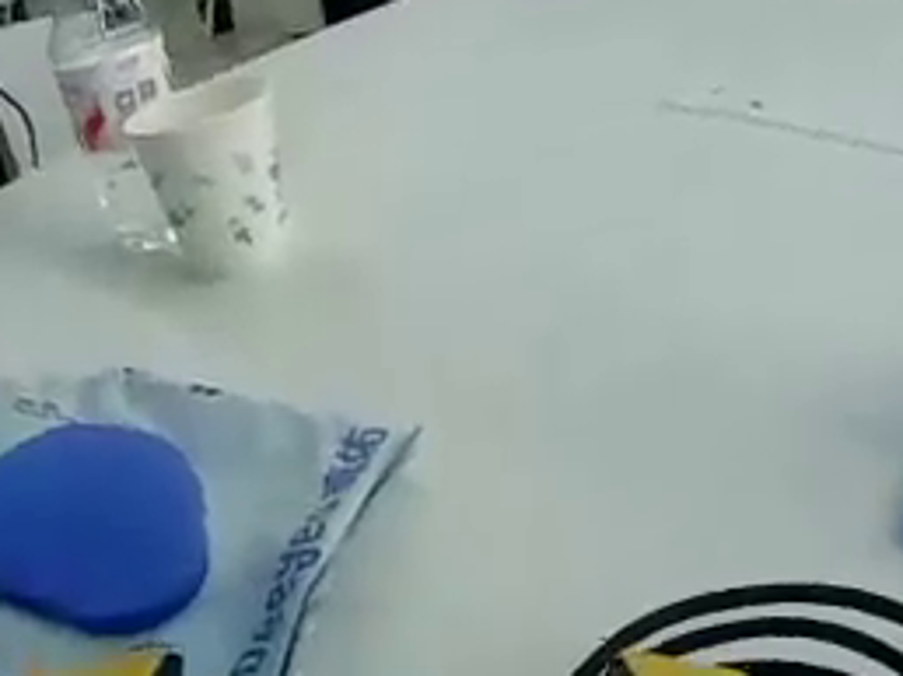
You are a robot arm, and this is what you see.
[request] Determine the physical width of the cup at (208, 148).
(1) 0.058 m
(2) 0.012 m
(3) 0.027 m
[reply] 1
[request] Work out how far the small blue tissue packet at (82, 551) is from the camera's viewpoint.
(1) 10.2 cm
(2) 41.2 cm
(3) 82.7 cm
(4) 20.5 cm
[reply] 4
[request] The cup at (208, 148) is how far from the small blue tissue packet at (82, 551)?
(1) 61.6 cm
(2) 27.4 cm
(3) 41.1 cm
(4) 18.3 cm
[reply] 4
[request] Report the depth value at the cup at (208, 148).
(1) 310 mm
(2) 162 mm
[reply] 1
